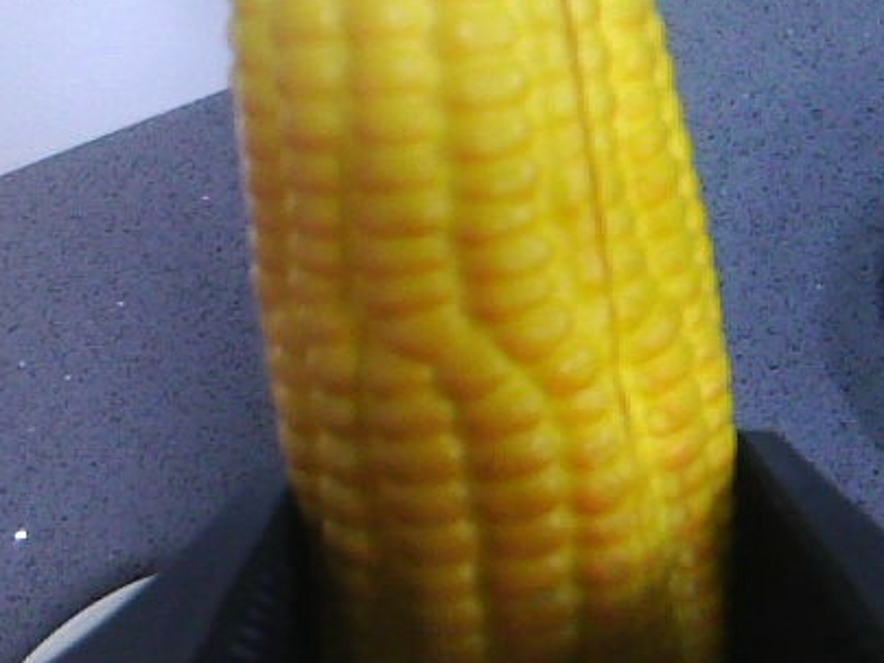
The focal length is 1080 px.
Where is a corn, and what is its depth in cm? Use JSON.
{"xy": [486, 285], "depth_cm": 8.7}
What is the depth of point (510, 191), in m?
0.086
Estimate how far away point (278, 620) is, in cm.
9.1
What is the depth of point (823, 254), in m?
0.502
